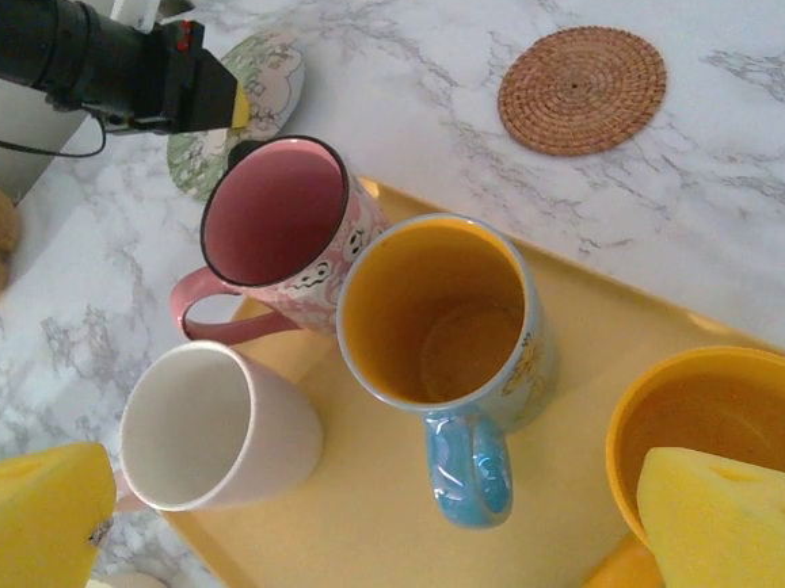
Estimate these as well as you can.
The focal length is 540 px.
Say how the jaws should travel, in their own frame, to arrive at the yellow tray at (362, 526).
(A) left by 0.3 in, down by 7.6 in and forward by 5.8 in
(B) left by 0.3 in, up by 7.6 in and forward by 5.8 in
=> A
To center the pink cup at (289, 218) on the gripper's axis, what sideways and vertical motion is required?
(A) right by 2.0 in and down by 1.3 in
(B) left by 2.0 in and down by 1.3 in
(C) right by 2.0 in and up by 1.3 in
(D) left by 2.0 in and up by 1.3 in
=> B
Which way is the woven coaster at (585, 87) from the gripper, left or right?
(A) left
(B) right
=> B
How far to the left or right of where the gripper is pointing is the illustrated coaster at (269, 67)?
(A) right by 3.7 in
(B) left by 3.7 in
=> B
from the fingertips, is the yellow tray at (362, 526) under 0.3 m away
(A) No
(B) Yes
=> B
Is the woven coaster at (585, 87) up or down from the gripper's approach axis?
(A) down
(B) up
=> B
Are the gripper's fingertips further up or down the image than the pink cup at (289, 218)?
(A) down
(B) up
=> A
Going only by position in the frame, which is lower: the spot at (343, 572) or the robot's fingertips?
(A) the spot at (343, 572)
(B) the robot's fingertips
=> A
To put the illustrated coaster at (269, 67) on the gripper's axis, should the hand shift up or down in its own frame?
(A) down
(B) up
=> B
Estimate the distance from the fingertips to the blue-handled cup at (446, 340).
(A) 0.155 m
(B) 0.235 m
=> B
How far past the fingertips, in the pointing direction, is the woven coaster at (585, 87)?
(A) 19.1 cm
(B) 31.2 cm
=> B
